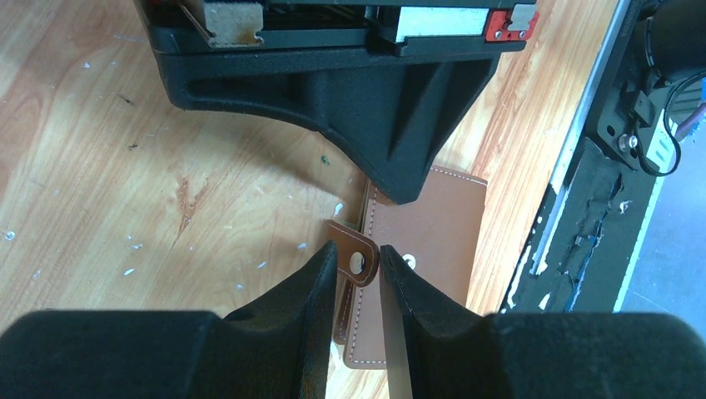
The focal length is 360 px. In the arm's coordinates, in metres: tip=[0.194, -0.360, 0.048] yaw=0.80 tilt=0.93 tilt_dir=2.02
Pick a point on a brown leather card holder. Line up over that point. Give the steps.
Brown leather card holder: at (430, 228)
Spot straight below the gripper: (353, 246)
Gap right in the image ≈ 0.049 m
Gap up in the image ≈ 0.006 m
Image right, in the arm's axes = (cos(yaw), sin(yaw)) = (cos(0.80), sin(0.80)) = (0.697, 0.717)
Image up, in the arm's axes = (-sin(yaw), cos(yaw)) = (-0.717, 0.697)
Move = gap right × image right + gap up × image up = 0.049 × (0.697, 0.717) + 0.006 × (-0.717, 0.697) = (0.030, 0.039) m
Target = tip + move = (0.194, -0.360) + (0.030, 0.039) = (0.224, -0.321) m
Length of the move = √(0.030² + 0.039²) = 0.049 m
Lined up already (within 0.02 m)? 0.049 ≥ 0.02, so no
